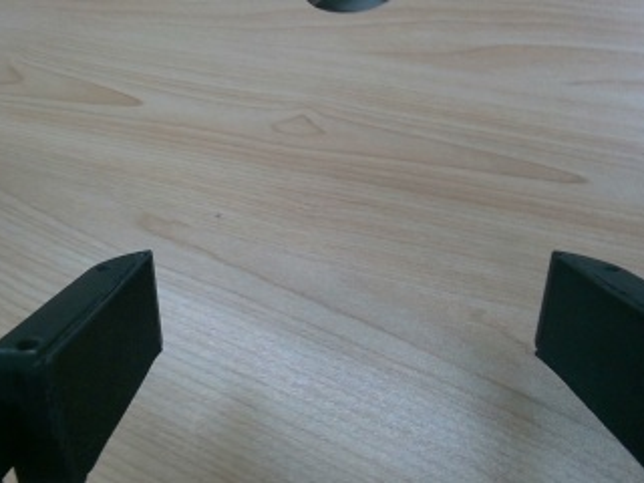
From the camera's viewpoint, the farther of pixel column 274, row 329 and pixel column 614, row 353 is pixel column 274, row 329.
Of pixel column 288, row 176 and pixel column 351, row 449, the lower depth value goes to pixel column 351, row 449.
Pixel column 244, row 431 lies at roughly 0.12 meters from the camera.
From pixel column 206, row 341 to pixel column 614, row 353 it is 0.10 meters.
